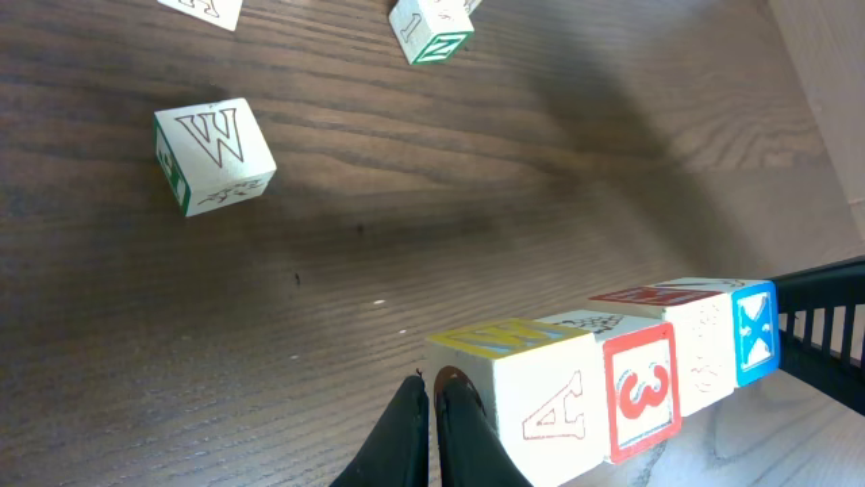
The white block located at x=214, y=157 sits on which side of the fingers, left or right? Left.
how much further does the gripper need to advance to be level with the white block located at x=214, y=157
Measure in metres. About 0.075 metres.
